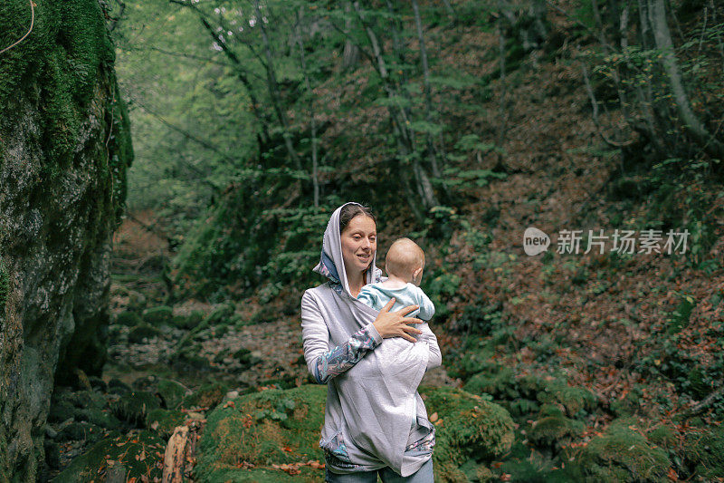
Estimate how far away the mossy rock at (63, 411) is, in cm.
502.0
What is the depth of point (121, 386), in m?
6.375
